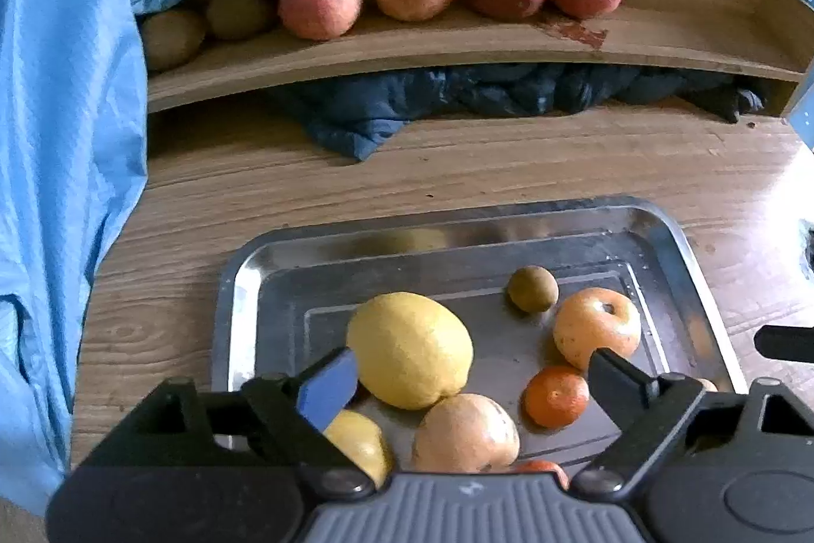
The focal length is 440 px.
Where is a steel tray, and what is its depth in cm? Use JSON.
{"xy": [444, 217], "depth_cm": 27.5}
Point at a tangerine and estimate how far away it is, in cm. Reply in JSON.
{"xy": [555, 397], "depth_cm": 20.6}
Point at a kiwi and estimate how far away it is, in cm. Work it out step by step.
Position in the image: (532, 288)
Opposite edges: (514, 272), (550, 308)
Apparent span = √((550 − 514)² + (308 − 272)²) = 51 px
Actual span ≈ 3.0 cm
Depth = focal length × actual span / apparent span = 440 × 3.0 / 51 = 25.9 cm
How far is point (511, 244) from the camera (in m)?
0.282
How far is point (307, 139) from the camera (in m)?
0.326
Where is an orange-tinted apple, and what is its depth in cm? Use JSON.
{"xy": [597, 327], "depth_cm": 21.4}
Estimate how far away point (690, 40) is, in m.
0.343
